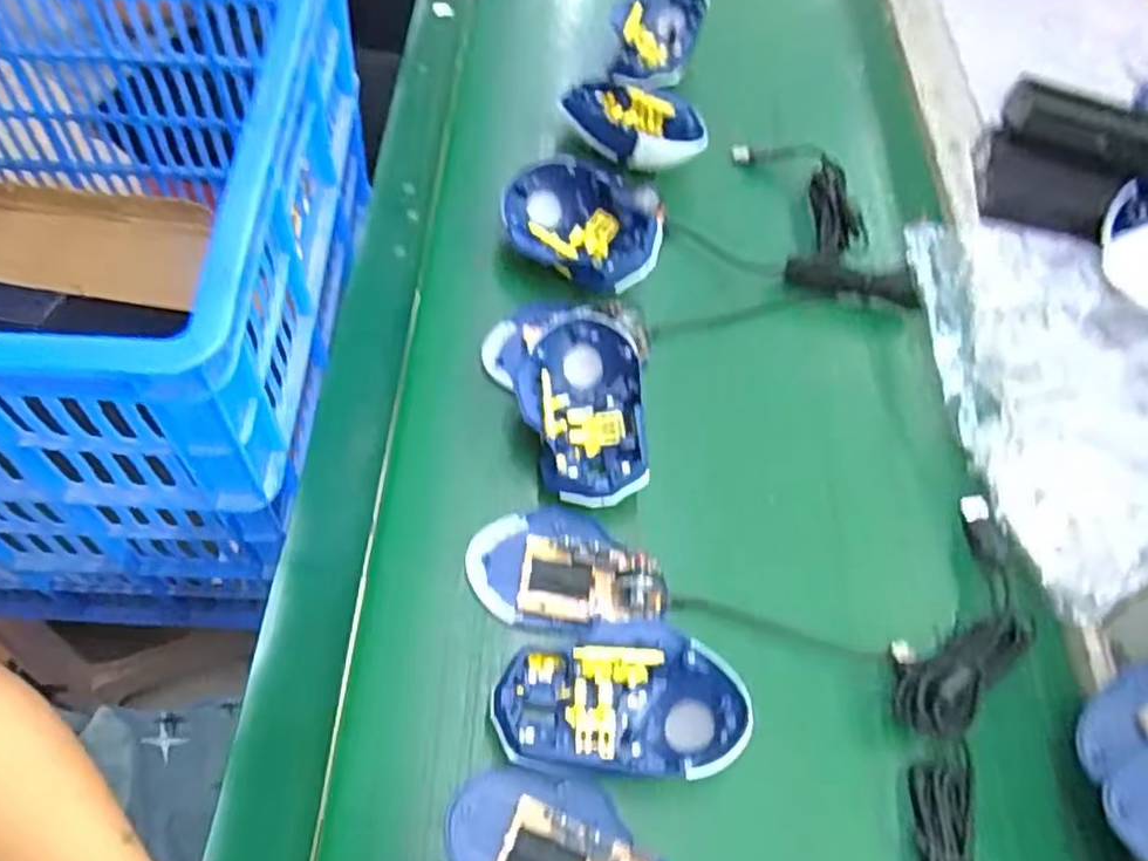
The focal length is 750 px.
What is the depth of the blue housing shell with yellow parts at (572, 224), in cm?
54.2
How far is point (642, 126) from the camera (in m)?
0.585
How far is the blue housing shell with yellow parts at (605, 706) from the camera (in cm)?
37.5
